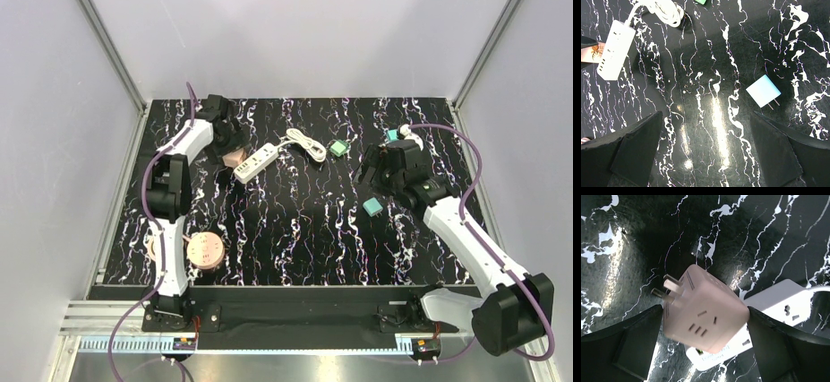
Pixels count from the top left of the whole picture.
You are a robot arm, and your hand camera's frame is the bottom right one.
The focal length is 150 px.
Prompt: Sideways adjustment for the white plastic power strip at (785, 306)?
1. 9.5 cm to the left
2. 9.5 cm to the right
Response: 2

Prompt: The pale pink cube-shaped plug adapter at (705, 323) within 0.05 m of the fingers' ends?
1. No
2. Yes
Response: 2

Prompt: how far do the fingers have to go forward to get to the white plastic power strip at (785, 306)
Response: 1.8 cm

